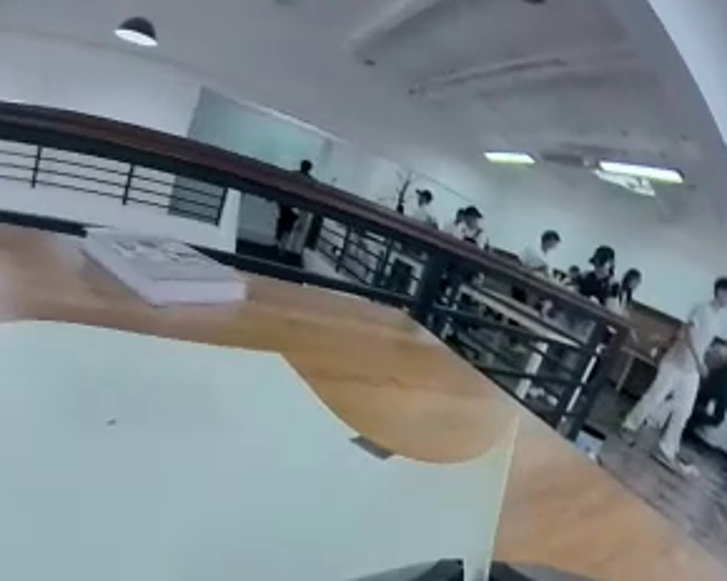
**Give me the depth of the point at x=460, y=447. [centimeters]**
39.7 cm

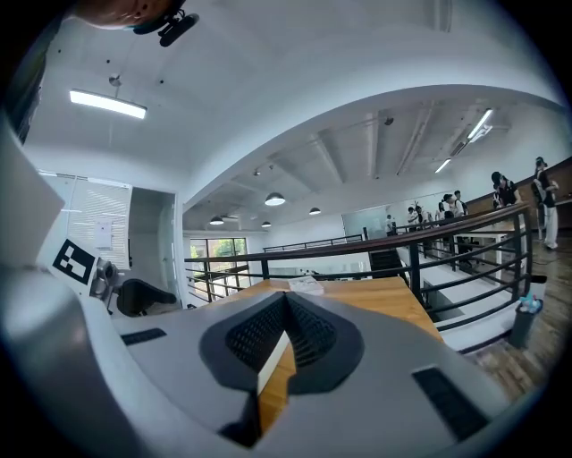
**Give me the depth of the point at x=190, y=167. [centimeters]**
245.6 cm

